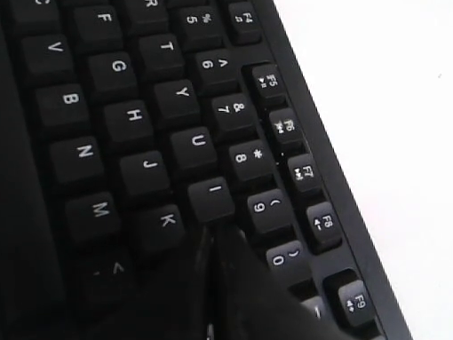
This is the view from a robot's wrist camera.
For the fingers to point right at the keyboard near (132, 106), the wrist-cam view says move up.
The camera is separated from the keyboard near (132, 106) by 0.15 m.
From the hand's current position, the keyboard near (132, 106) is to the left.
